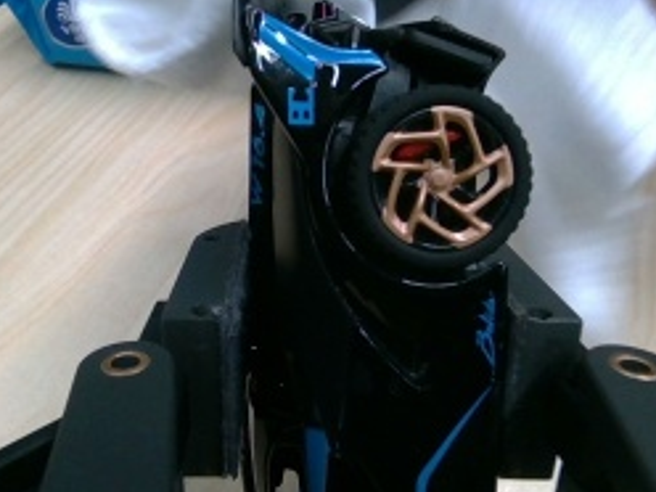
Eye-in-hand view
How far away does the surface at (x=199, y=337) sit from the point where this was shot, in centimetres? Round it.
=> 7
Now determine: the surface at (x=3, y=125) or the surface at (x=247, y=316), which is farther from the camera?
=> surface at (x=3, y=125)
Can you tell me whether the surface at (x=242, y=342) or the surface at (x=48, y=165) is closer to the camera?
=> surface at (x=242, y=342)
